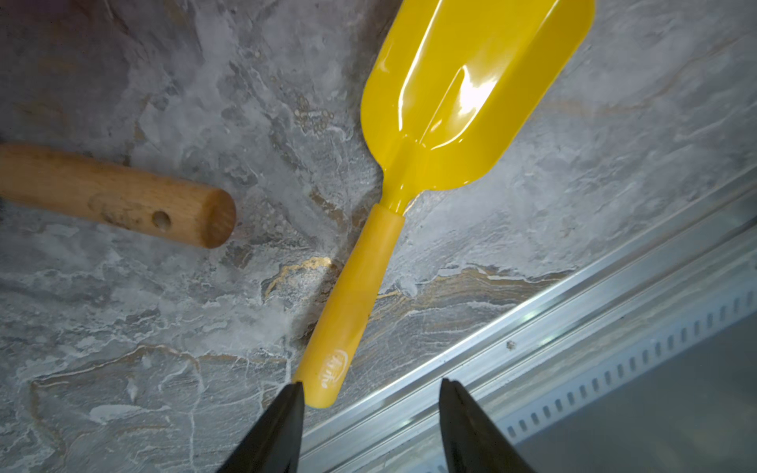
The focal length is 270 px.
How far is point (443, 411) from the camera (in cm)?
9.2
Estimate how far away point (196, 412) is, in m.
0.165
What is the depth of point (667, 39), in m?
0.129
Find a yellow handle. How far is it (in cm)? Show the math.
Pixel: (327, 358)
Edge pixels: (308, 404), (389, 210)
Size in pixels = √((389 − 308)² + (404 − 210)²) = 210 px
Real size ≈ 10.0 cm
Depth = focal length × real size ÷ size in pixels = 270 × 10.0 ÷ 210 = 12.9 cm
